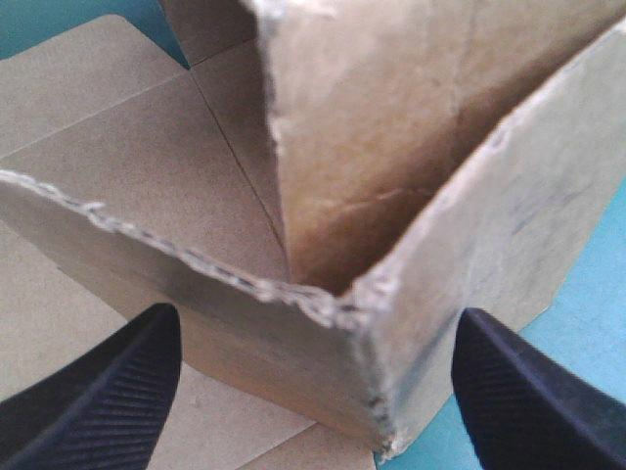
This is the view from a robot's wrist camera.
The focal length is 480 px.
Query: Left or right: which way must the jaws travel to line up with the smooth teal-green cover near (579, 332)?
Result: From what I can see, right.
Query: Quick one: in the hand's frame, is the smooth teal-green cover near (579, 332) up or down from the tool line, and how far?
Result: The gripper should go 2.3in down.
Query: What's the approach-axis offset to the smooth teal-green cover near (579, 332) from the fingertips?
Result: 3.6in more.
